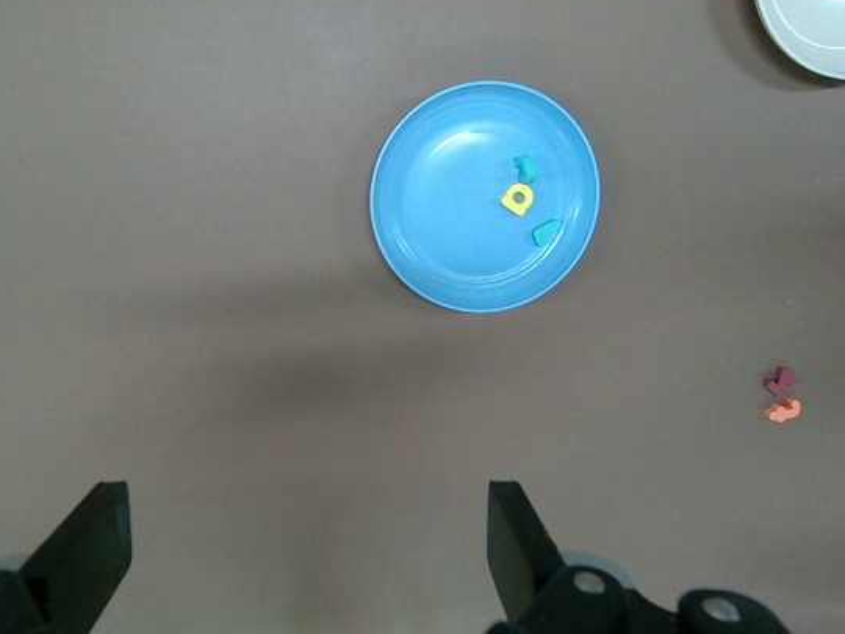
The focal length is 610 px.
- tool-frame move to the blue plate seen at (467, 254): 11.5 cm right / 3.9 cm up / 38.3 cm forward.
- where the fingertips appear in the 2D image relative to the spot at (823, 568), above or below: Above.
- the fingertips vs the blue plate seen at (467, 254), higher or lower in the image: Lower.
